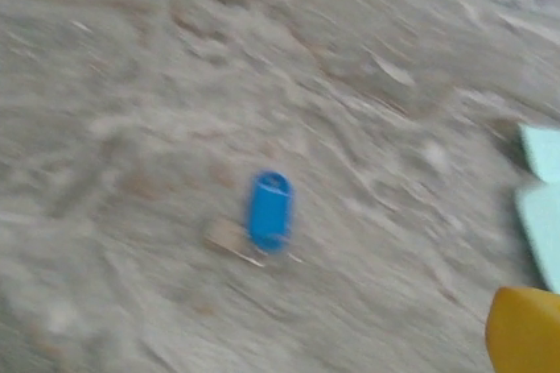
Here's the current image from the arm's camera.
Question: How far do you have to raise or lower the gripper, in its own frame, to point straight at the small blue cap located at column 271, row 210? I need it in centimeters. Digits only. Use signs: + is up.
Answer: -9

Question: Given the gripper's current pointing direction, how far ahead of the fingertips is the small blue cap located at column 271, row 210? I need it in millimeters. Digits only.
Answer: 164

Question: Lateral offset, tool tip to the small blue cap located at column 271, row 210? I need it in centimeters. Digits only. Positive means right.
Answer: 2

